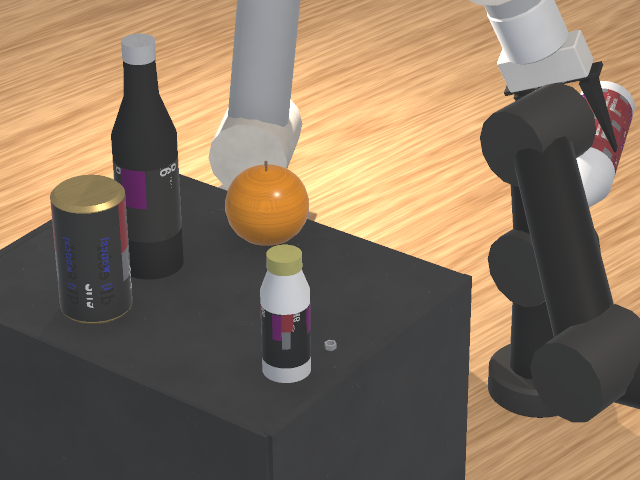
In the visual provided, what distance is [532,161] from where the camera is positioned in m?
1.88

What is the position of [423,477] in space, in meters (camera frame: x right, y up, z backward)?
(0.099, -0.227, -1.863)

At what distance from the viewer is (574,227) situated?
182.7 centimetres

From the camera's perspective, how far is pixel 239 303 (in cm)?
178.6

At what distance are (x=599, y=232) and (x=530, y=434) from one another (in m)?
0.43

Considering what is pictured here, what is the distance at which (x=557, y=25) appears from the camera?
7.086 feet

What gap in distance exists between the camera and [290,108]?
7.714 ft

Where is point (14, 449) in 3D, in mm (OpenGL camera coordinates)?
(-287, -197, -1832)

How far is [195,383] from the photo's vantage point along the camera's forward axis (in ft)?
5.50

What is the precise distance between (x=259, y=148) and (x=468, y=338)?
52.3 centimetres

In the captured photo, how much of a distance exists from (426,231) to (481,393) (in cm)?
34.8

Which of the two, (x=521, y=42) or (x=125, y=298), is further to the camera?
(x=521, y=42)

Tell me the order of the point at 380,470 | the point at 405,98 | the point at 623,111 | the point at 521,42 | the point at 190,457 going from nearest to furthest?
the point at 190,457 < the point at 380,470 < the point at 521,42 < the point at 623,111 < the point at 405,98

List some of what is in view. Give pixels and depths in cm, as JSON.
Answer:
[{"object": "bottle", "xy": [147, 165], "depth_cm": 176.3}]

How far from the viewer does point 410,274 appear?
1.83 meters

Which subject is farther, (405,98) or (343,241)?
(405,98)

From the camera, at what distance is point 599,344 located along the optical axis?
5.676ft

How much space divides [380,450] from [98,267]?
12.03 inches
